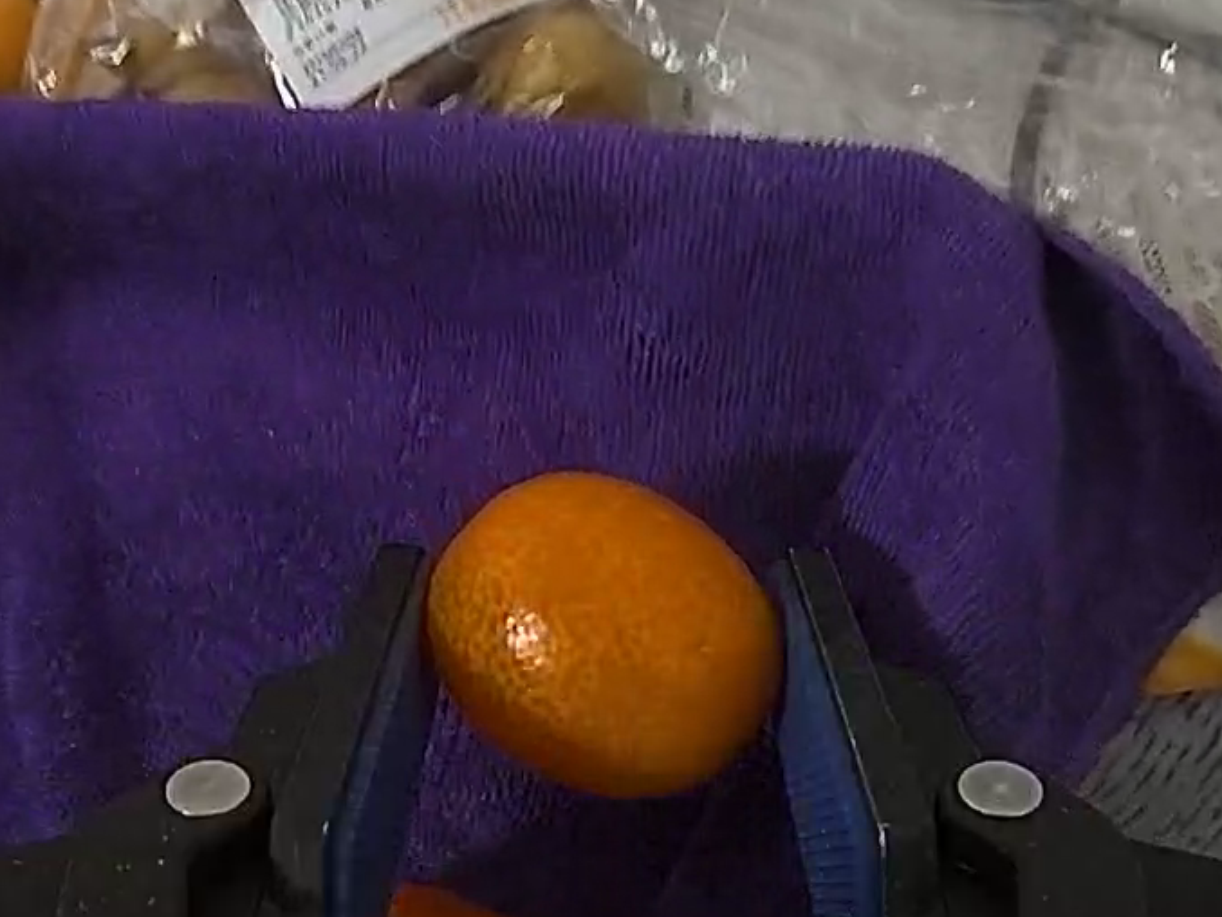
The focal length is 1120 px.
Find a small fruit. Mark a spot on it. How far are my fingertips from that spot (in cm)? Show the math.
Where the fingertips would meet: pixel (615, 602), depth ≈ 12.9 cm
Small fruit: pixel (605, 634), depth ≈ 10.0 cm
Forward = object depth - fingertip depth = 10.0 - 12.9 = -2.9 cm
Right of the fingertips ≈ -0.1 cm
Down from the fingertips ≈ -0.5 cm
Total distance = sqrt(forward^2 + right^2 + down^2) = sqrt((-2.9)^2 + (-0.1)^2 + (-0.5)^2) = 2.9 cm
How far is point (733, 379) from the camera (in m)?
0.140
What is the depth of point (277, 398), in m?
0.158
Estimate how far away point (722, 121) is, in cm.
15.7
